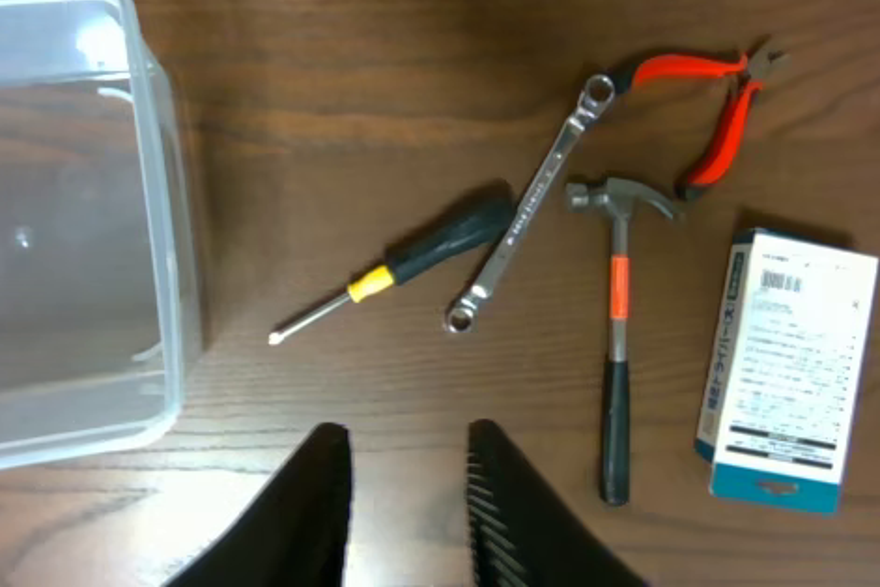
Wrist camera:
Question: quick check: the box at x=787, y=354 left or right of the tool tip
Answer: Right.

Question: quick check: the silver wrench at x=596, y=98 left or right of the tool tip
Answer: Right.

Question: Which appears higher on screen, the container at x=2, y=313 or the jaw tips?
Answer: The container at x=2, y=313.

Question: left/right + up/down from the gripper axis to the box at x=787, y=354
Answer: 21.6 cm to the right, then 12.3 cm down.

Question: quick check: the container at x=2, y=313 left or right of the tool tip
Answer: Left.

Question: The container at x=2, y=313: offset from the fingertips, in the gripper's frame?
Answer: 20.9 cm to the left, then 9.1 cm down, then 19.9 cm forward.

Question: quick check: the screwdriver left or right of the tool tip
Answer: Right.

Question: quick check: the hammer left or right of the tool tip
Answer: Right.

